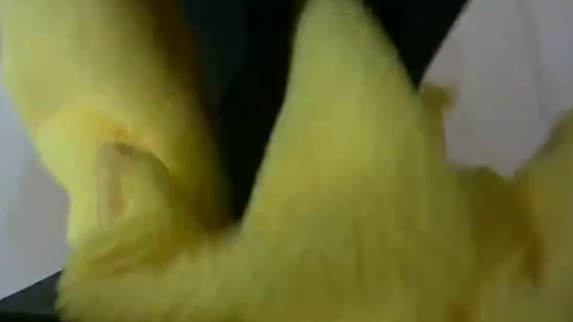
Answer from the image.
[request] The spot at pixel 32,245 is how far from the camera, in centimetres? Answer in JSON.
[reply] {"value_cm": 17.7}
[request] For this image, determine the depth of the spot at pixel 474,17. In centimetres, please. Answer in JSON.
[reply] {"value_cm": 23.7}
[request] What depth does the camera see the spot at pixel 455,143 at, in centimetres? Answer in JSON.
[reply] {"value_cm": 19.7}
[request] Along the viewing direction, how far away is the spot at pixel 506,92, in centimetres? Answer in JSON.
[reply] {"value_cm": 21.2}
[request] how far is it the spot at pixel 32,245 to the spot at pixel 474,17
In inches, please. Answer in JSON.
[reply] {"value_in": 11.3}
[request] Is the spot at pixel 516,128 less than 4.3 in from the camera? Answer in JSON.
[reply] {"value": false}
